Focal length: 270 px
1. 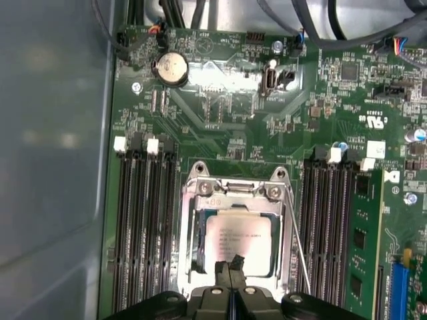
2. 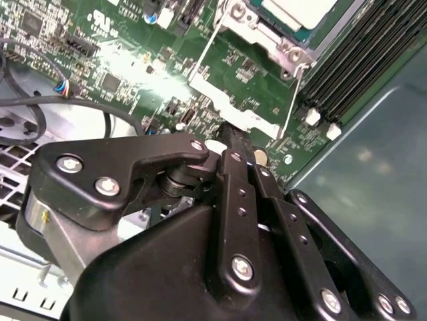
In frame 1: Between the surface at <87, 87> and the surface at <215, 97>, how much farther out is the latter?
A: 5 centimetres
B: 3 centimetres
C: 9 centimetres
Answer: B
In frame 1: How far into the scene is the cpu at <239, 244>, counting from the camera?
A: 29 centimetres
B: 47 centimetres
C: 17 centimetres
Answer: C
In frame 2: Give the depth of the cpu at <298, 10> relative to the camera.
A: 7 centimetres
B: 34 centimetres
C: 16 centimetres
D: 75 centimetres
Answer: C
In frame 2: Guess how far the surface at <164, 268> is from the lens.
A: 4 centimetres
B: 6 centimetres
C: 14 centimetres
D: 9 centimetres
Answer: B
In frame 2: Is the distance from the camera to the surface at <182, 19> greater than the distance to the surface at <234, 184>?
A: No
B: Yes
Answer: B
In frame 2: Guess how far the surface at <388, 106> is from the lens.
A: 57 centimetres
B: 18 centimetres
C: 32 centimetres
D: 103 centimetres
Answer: B
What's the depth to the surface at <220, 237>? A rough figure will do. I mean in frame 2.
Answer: 7 centimetres.
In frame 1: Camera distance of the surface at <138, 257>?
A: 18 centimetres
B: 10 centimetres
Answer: A
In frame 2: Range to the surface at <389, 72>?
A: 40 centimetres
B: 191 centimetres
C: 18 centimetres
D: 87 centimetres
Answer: C
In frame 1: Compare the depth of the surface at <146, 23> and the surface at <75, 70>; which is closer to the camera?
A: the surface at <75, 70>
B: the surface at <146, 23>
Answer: A
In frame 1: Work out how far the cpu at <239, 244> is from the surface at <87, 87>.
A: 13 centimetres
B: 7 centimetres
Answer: A
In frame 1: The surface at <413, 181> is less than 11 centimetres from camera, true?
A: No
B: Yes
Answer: A
